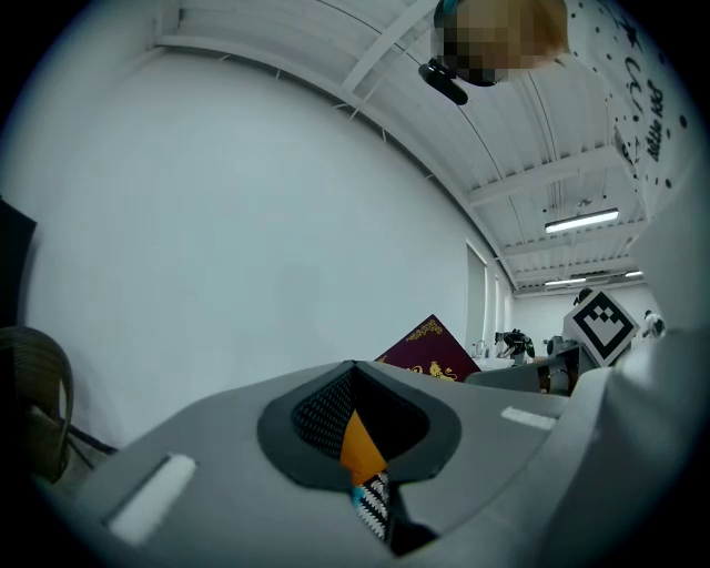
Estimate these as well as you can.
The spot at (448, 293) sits 149 centimeters from the camera.
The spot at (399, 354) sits 19 centimeters from the camera.
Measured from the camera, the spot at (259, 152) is 68 centimeters away.
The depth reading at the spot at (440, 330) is 20 centimeters.
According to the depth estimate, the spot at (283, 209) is 74 centimeters from the camera.
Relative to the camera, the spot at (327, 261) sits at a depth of 85 centimeters.
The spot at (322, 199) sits 86 centimeters from the camera.
